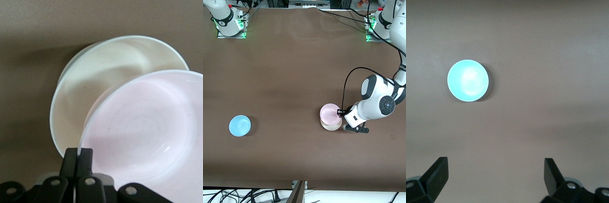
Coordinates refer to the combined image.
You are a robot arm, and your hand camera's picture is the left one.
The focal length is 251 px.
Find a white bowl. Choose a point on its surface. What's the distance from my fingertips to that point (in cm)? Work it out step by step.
Where the fingertips would meet: at (78, 162), depth ~ 16.4 cm
White bowl: at (99, 82), depth ~ 22.5 cm
Ahead = object depth - fingertip depth = 22.5 - 16.4 = 6.1 cm
Right of the fingertips ~ 1.5 cm
Down from the fingertips ~ -4.9 cm
Distance = sqrt(ahead**2 + right**2 + down**2) = sqrt(6.1**2 + 1.5**2 + (-4.9)**2) = 8.0 cm
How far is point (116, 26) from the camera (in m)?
0.223
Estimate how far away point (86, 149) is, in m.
0.158
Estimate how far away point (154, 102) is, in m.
0.201
